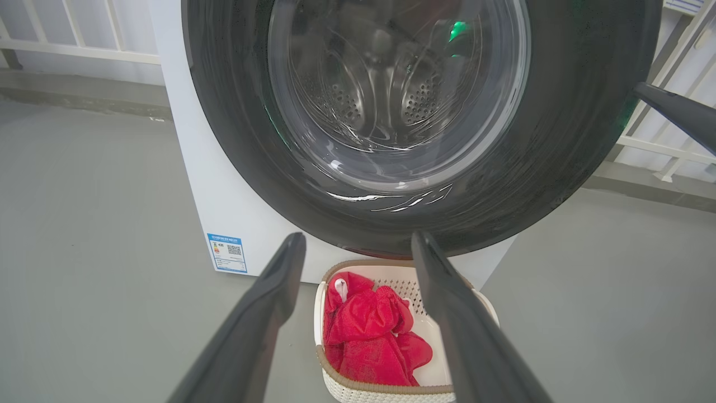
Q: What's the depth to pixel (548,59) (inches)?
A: Roughly 11.8 in
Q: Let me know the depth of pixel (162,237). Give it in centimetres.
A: Roughly 68.2 cm
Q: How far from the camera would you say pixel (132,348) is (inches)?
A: Roughly 18.4 in
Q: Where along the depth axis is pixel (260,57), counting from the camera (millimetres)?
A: Roughly 344 mm
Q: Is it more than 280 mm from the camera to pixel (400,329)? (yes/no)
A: Yes
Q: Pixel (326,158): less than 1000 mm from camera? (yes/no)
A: Yes
